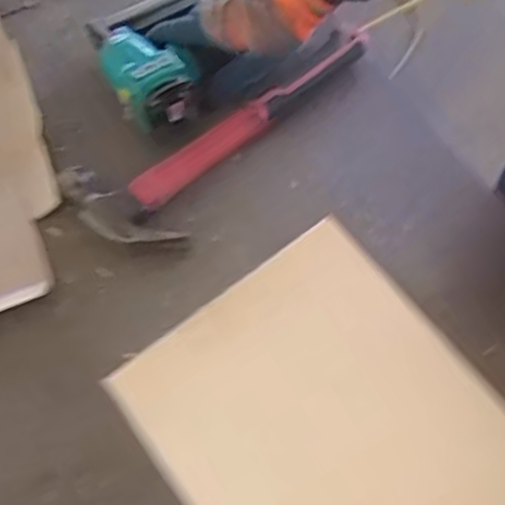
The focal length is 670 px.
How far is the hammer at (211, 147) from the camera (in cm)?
63.5
